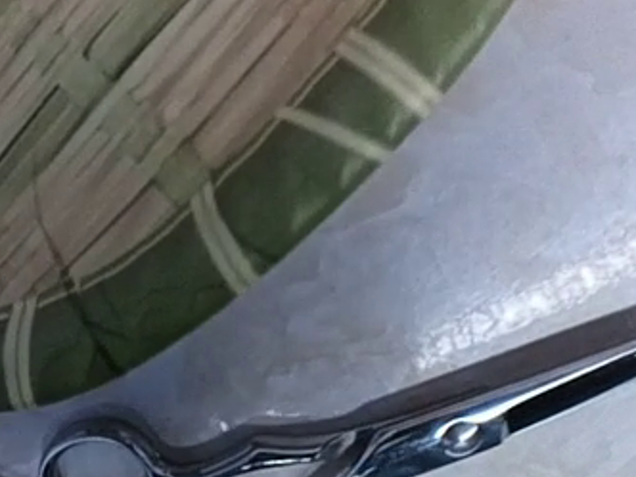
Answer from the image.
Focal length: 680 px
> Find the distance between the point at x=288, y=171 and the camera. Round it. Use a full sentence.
Measured from the camera, the point at x=288, y=171 is 3 inches away.
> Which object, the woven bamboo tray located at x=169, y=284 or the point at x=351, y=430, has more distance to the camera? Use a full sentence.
Between the woven bamboo tray located at x=169, y=284 and the point at x=351, y=430, the more distant from the lens is the point at x=351, y=430.
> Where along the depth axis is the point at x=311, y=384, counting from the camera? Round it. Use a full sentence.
The distance from the camera to the point at x=311, y=384 is 5 inches.
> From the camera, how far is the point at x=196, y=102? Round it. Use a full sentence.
The camera is separated from the point at x=196, y=102 by 3 inches.
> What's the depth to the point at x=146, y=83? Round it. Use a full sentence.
The point at x=146, y=83 lies at roughly 3 inches from the camera.
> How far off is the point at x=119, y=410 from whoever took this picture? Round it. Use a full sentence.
The point at x=119, y=410 appears at a camera distance of 5 inches.
